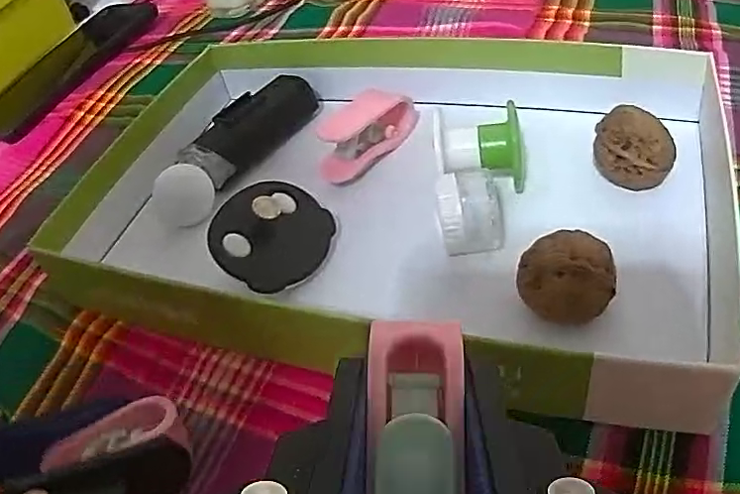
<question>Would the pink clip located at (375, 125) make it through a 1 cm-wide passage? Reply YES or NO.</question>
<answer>NO</answer>
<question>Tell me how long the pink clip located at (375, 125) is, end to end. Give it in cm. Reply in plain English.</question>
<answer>A ruler laid along the pink clip located at (375, 125) would read about 4.3 cm.</answer>
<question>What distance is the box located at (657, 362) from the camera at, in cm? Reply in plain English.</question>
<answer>From where the picture was taken, the box located at (657, 362) is about 13.1 cm away.</answer>
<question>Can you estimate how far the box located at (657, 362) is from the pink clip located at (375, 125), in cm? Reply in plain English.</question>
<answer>Straight-line distance, the pink clip located at (375, 125) to the box located at (657, 362): 15.7 cm.</answer>
